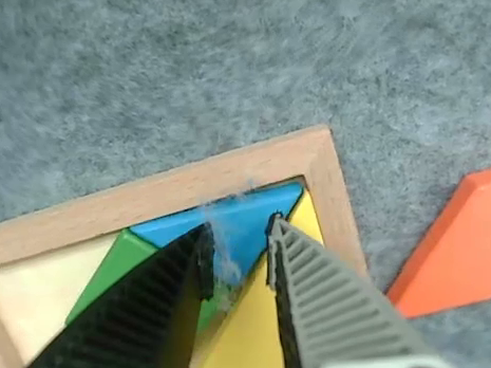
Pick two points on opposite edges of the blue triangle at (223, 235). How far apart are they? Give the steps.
True size ≈ 2.4 cm
Edges: (214, 203), (237, 284)
Size in pixels = √((237 - 214)² + (284 - 203)²) = 84 px
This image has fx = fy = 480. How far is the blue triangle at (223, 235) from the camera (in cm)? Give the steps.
Distance from the camera = focal length · true size / size in pixels = 480 · 2.4 / 84 = 13.7 cm
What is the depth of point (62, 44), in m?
0.126
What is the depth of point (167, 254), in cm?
11.7
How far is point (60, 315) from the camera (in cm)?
14.7
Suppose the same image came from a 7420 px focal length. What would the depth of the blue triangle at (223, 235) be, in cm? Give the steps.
Distance from the camera = focal length · true size / size in pixels = 7420 · 2.4 / 84 = 212.0 cm
